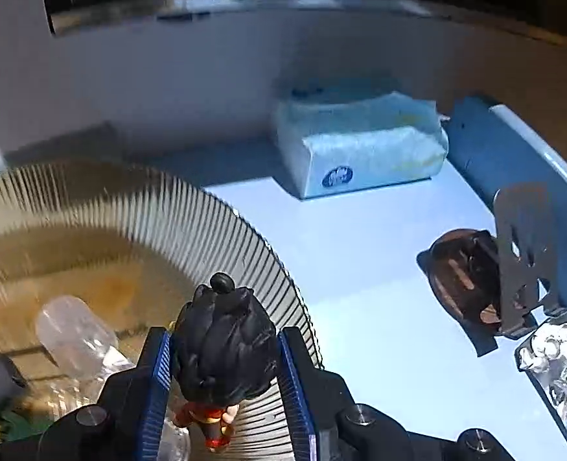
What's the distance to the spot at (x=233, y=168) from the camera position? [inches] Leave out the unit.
13.0
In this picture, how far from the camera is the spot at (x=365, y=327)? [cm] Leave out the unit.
24.4
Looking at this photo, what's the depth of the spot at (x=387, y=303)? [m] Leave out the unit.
0.258
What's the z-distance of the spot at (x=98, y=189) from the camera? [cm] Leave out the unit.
21.4
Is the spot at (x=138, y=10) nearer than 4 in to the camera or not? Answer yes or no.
No.
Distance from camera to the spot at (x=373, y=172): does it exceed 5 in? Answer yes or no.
Yes.
